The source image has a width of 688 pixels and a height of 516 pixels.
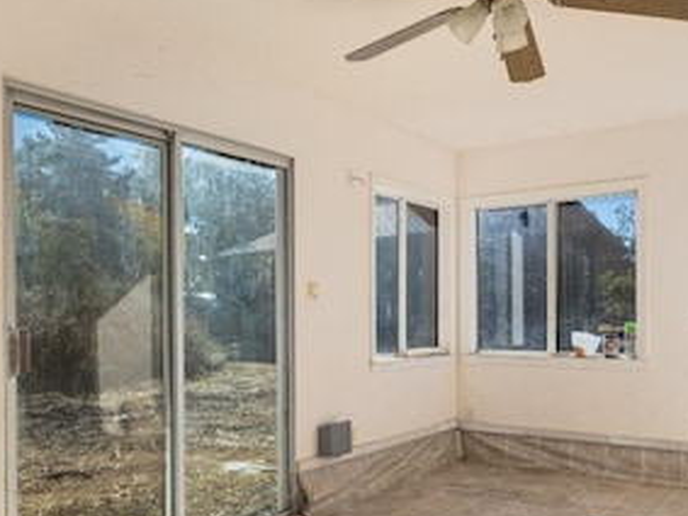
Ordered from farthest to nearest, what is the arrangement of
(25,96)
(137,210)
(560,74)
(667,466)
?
1. (667,466)
2. (560,74)
3. (137,210)
4. (25,96)

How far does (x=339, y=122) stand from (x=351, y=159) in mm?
267

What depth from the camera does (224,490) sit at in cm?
379

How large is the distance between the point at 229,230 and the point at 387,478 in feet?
7.31

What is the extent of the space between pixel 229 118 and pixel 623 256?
3.31 m

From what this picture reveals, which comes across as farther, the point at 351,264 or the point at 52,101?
the point at 351,264

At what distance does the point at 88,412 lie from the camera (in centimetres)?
301

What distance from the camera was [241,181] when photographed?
4.08 meters

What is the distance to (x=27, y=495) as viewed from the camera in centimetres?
273

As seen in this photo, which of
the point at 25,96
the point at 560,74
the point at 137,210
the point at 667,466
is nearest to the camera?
the point at 25,96

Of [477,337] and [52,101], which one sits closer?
[52,101]

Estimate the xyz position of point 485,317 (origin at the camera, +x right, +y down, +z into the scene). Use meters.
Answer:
(1.14, 0.52, 6.22)

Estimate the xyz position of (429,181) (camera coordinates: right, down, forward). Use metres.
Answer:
(0.64, -0.60, 5.92)

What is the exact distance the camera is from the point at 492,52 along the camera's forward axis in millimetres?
4014

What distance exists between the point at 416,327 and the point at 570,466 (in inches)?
61.2

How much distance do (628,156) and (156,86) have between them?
373 centimetres

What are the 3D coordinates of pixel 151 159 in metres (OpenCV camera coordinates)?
(-0.97, -0.49, 3.46)

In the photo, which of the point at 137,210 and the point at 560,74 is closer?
the point at 137,210

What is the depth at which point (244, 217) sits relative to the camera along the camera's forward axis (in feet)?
13.4

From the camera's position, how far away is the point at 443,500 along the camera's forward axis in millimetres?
4744

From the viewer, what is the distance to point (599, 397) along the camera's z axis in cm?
563

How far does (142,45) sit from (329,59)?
1084mm

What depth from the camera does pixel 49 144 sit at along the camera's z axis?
2941 mm
